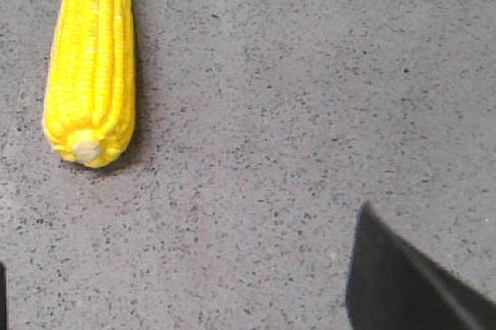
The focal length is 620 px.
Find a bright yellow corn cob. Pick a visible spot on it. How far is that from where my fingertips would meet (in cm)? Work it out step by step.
Where the fingertips would meet: at (176, 277), depth ~ 11.7 cm
Bright yellow corn cob: at (90, 108), depth ~ 31.5 cm
Ahead = object depth - fingertip depth = 31.5 - 11.7 = 19.8 cm
Right of the fingertips ~ -3.8 cm
Down from the fingertips ~ -3.1 cm
Distance = sqrt(ahead**2 + right**2 + down**2) = sqrt(19.8**2 + (-3.8)**2 + (-3.1)**2) = 20.4 cm
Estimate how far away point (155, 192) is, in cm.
33.4
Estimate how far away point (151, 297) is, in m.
0.294
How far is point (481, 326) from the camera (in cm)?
7.8
